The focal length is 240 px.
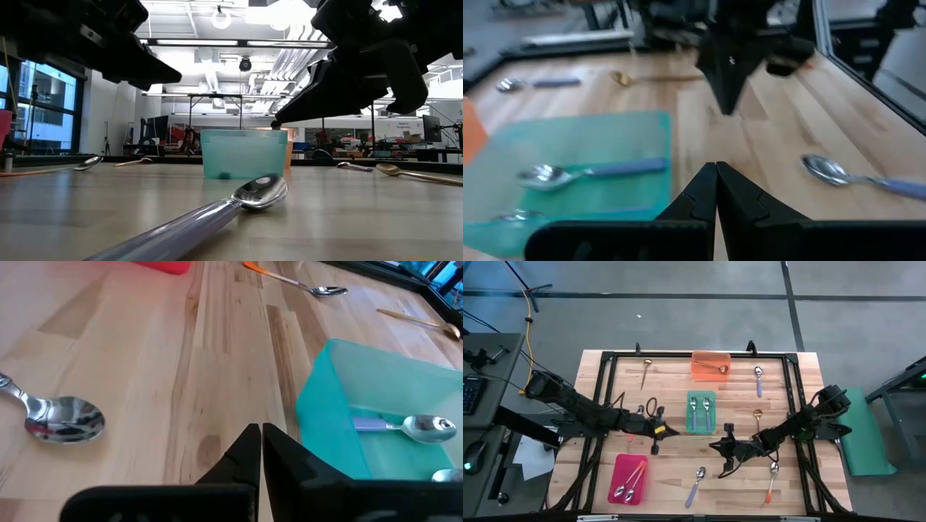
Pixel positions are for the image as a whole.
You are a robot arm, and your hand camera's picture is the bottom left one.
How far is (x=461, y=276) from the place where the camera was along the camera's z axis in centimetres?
255.7

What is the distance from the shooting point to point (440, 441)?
230mm

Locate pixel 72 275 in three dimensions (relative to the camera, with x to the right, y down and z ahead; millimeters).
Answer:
(-165, -120, 257)

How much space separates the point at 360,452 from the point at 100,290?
276 mm

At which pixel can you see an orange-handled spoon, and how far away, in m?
(294, 282), 0.394 m

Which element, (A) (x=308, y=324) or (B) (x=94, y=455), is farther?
(A) (x=308, y=324)

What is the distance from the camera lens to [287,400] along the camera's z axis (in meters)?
0.229

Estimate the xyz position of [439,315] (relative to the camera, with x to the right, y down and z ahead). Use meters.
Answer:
(0.434, -0.158, 0.493)

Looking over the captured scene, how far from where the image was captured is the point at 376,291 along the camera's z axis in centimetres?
48.2

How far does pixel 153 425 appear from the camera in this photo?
17.8cm

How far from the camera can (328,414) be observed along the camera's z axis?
0.543ft

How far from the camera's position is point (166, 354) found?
224mm

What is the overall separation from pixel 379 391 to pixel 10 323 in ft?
1.071

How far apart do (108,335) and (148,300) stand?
6.9 centimetres

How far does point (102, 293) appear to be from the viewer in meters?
0.251

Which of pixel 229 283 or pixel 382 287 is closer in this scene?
pixel 229 283

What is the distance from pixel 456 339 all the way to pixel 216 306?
1.517 feet
